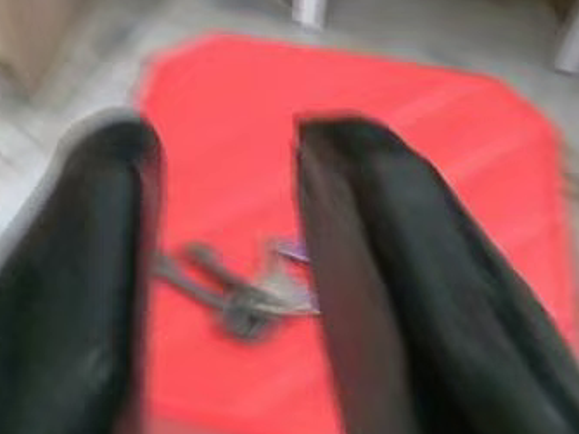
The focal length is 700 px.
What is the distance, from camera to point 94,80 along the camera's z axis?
3.263 ft

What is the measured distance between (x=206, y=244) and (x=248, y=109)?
3.94 inches

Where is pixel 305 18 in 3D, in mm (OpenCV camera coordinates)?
(23, -309, 1078)

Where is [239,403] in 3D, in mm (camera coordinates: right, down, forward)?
(-23, 79, 311)

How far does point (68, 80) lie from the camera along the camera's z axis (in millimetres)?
991

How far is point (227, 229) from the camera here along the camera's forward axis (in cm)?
36.0

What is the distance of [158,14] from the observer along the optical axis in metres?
1.085

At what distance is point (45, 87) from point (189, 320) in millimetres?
758

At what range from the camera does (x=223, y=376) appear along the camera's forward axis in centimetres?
31.7

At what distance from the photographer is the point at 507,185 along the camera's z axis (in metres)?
0.397

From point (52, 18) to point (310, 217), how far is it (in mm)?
966

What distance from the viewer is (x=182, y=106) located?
41.0 centimetres

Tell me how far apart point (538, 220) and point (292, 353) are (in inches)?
6.03

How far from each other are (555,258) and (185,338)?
7.44 inches

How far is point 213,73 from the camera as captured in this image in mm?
429

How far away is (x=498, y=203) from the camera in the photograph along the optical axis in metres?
0.390

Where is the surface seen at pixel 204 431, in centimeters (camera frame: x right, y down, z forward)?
(-3.7, 9.0, 30.7)
